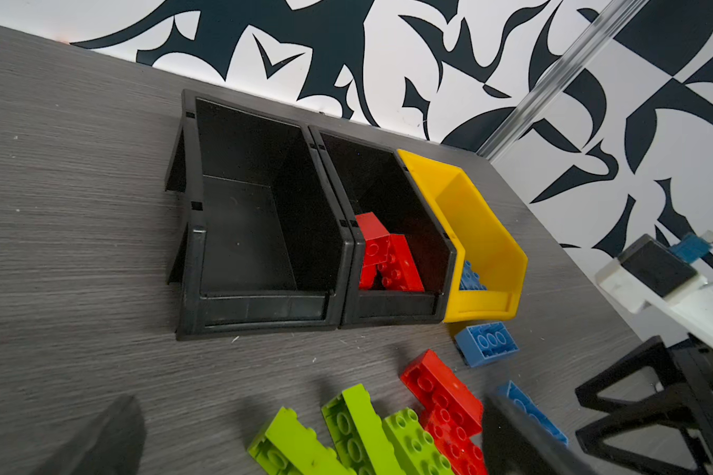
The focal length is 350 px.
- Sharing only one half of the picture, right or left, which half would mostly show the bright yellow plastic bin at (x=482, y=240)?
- Right.
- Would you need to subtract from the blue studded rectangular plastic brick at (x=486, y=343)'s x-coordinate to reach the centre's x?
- Yes.
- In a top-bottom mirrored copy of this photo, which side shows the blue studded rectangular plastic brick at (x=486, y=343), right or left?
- Right.
